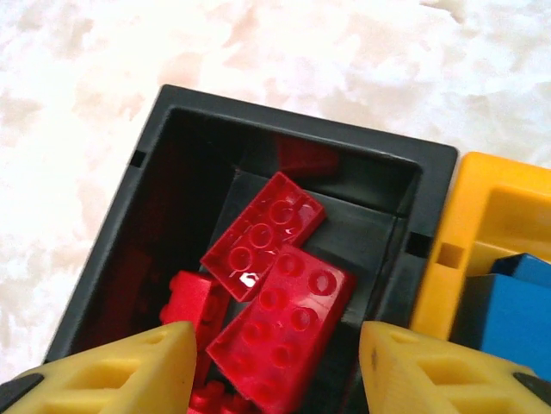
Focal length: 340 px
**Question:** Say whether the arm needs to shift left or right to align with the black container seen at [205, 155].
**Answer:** The black container seen at [205, 155]? left.

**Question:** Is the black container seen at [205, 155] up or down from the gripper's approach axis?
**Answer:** For pointing at the black container seen at [205, 155], the required vertical shift in the gripper's own frame is up.

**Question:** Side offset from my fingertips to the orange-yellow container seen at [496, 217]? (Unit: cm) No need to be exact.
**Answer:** 8 centimetres to the right to line up with the orange-yellow container seen at [496, 217].

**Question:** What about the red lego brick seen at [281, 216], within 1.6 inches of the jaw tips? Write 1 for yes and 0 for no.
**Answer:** 0

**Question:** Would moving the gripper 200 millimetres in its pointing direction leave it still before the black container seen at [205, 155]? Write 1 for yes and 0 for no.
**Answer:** 0

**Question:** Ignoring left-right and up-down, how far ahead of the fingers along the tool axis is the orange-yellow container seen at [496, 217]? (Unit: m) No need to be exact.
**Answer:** 0.04 metres.

